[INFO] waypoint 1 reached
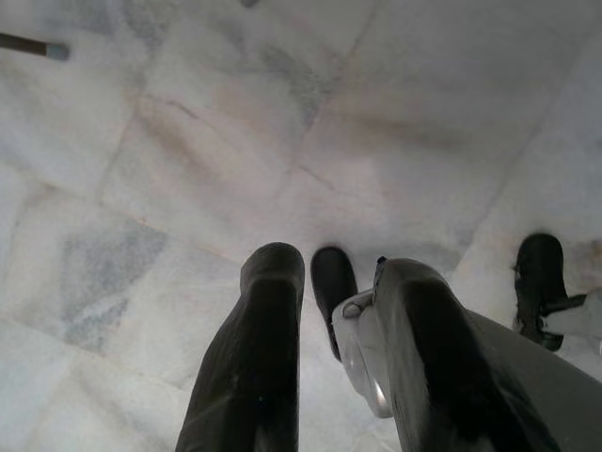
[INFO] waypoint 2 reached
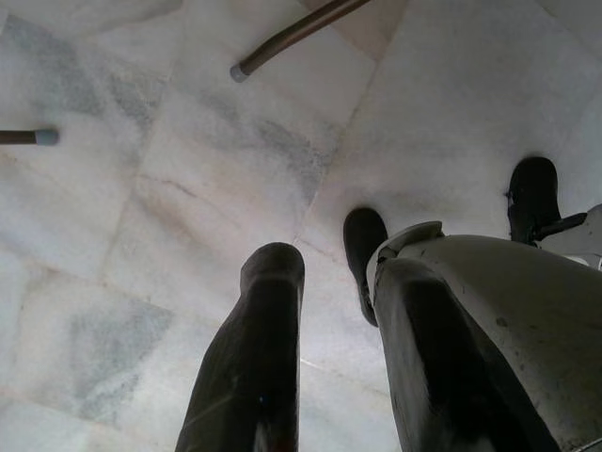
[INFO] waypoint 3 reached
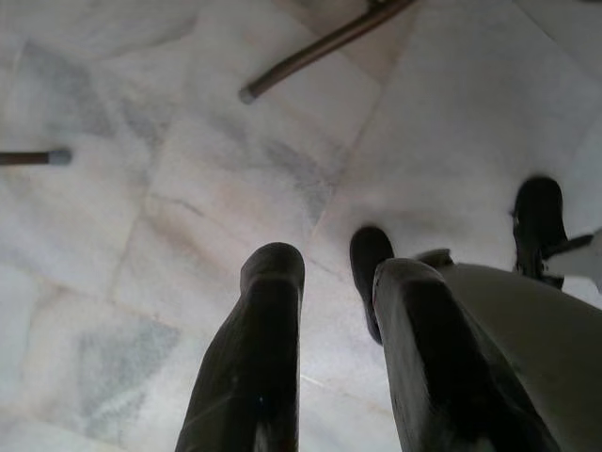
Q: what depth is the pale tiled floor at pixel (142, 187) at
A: 0.620 metres
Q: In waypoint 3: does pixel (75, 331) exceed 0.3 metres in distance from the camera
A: Yes
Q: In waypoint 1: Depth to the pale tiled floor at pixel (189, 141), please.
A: 0.624 metres
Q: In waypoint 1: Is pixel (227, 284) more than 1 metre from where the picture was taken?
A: No
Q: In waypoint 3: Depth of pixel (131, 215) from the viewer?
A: 0.625 metres
